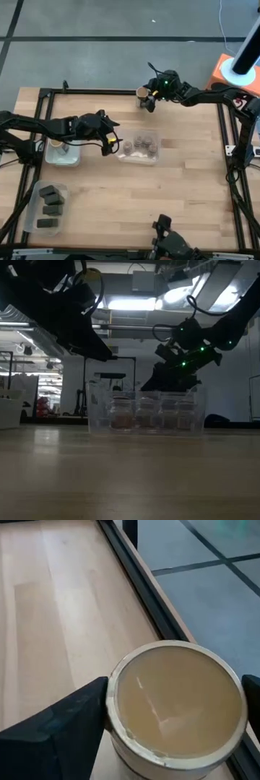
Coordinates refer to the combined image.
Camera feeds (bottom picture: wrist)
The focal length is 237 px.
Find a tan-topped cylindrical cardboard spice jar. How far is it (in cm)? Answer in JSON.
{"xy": [174, 703], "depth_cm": 10.7}
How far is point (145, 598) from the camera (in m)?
0.286
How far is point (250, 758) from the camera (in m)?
0.174
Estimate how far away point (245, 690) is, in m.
0.100
